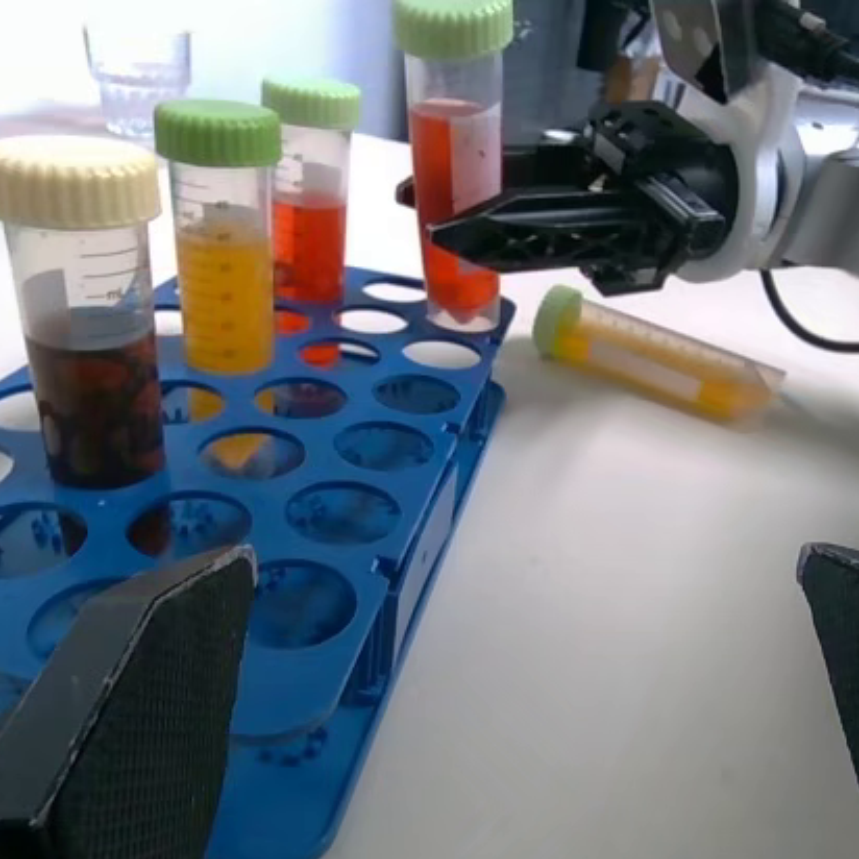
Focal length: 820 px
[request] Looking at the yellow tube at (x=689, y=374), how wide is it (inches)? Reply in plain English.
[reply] Probably around 1.3 inches.
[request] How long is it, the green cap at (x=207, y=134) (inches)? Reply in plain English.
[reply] It's about 1.4 inches long.
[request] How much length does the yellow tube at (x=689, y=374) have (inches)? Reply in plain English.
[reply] It measures roughly 4.6 inches.
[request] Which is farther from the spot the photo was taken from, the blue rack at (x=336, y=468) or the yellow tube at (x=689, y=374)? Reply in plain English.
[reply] The yellow tube is deeper.
